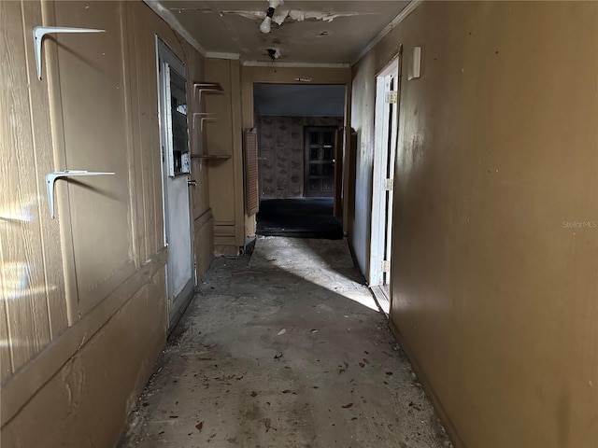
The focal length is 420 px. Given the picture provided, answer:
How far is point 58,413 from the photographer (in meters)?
1.30

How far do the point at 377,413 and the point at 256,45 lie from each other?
3447 mm

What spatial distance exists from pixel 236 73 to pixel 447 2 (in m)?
3.14

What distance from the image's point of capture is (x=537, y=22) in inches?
46.2

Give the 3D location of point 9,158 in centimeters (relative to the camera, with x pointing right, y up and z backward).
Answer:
(-75, 17, -107)

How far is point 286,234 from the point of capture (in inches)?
215

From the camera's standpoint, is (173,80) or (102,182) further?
(173,80)

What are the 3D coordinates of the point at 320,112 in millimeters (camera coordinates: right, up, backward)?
(462, 2456, -9141)

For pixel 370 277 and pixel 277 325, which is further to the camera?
pixel 370 277

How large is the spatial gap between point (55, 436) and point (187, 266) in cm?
222

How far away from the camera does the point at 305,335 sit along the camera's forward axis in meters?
2.91

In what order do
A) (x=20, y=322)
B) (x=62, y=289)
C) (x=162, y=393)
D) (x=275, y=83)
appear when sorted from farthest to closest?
(x=275, y=83), (x=162, y=393), (x=62, y=289), (x=20, y=322)

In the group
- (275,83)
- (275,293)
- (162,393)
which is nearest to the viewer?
(162,393)

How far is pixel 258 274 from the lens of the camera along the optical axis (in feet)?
14.1

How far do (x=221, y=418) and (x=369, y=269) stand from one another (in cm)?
222

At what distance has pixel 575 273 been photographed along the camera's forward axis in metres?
1.00

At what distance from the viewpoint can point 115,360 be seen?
5.91 ft

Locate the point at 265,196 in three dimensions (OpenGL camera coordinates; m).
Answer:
(-0.79, 0.66, -9.92)

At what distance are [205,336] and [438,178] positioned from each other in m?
1.87

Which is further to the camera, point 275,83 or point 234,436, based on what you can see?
point 275,83

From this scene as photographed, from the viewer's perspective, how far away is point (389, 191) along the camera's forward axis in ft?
12.0

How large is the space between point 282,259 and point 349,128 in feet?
5.90

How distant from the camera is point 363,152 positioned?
414 centimetres
